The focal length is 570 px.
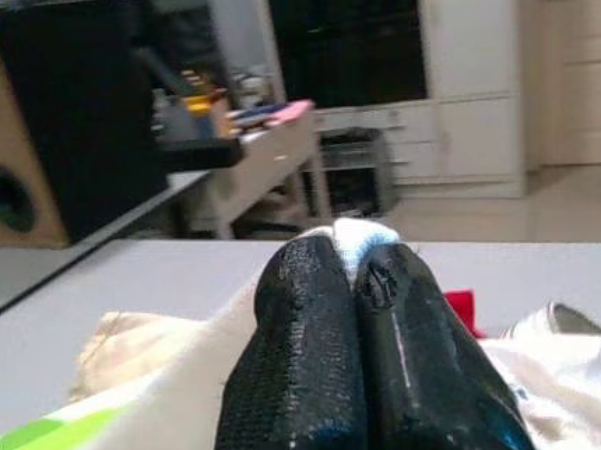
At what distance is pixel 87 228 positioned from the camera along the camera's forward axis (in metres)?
0.875

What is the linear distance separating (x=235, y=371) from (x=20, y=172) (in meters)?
0.861

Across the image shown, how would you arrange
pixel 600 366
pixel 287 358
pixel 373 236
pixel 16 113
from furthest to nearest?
pixel 16 113 > pixel 600 366 > pixel 373 236 > pixel 287 358

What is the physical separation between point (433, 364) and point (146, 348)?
472 mm

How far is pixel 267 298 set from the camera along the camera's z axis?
8.0 centimetres

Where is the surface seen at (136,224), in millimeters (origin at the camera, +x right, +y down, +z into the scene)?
(-270, -1, 935)

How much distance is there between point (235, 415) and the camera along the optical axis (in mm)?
62

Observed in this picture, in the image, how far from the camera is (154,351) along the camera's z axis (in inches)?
19.53

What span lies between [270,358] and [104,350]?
1.560 feet

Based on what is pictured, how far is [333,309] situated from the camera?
72 millimetres

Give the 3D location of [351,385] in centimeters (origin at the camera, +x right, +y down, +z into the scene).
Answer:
(0.6, 1.8, 6.2)

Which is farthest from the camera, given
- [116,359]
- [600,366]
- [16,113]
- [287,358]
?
[16,113]

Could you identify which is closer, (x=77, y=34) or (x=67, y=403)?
(x=67, y=403)

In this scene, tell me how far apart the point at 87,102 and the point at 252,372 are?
89.6cm

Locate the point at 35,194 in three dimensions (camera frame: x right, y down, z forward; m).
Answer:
(-0.389, -0.044, 0.829)

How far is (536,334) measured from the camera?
1.196 ft

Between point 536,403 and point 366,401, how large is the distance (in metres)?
0.278

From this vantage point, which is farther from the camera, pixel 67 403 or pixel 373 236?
pixel 67 403

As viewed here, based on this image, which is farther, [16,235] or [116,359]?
[16,235]

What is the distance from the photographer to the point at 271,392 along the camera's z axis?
61 mm

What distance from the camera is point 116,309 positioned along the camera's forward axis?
2.103ft

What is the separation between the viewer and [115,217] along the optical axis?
3.029ft

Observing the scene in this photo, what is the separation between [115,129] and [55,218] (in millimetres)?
183
